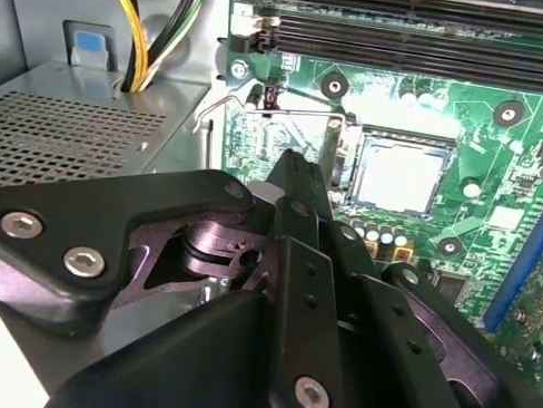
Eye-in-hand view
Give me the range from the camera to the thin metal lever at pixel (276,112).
about 20.5 centimetres
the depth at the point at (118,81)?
about 20.5 centimetres
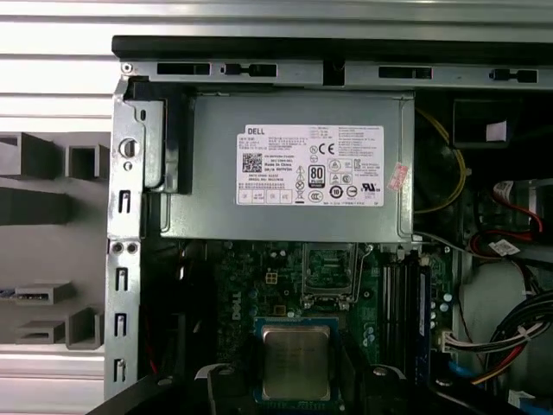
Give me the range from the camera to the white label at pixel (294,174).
about 18.0 centimetres
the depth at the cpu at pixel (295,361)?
about 14.6 centimetres
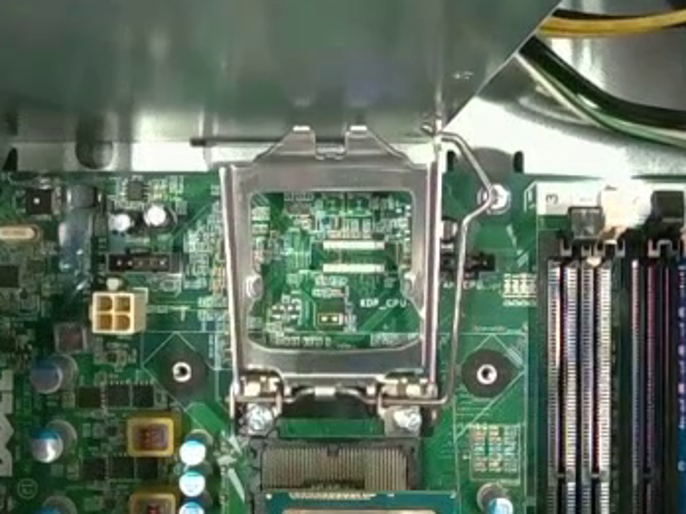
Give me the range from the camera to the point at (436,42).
about 10.6 centimetres
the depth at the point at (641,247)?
about 18.6 centimetres
